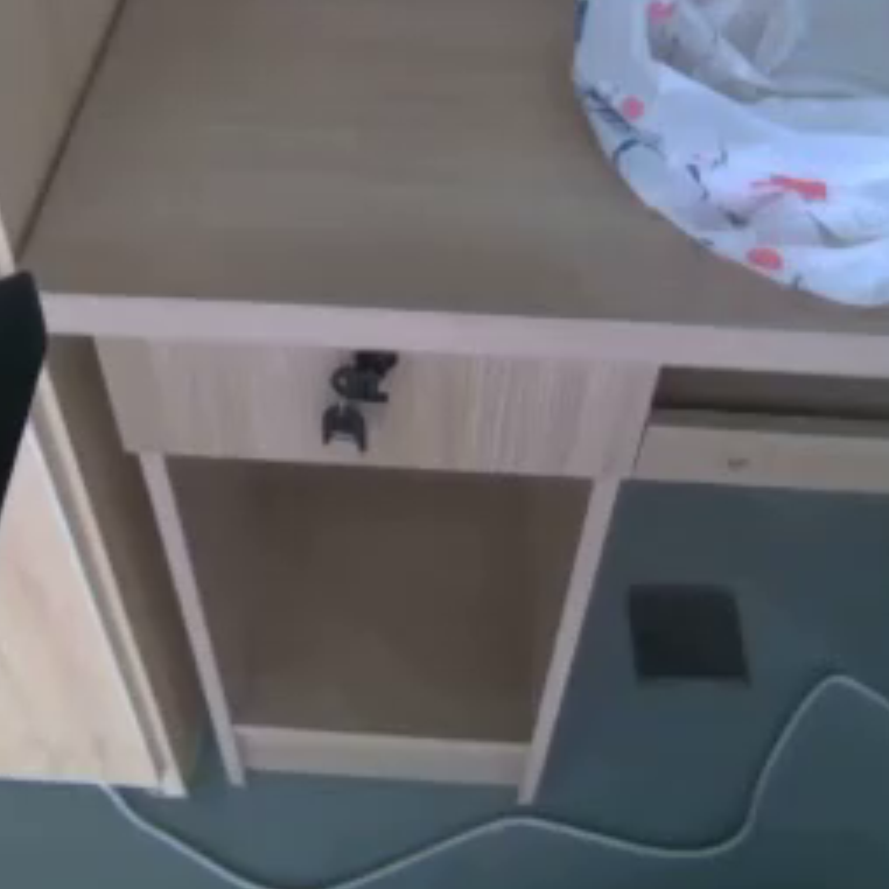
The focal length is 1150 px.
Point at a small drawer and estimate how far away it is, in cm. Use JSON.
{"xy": [537, 418], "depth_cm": 61.6}
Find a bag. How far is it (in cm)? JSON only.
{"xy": [855, 57], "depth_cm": 66.4}
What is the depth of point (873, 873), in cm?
102.6
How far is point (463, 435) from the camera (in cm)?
63.0
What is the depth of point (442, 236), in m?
0.576
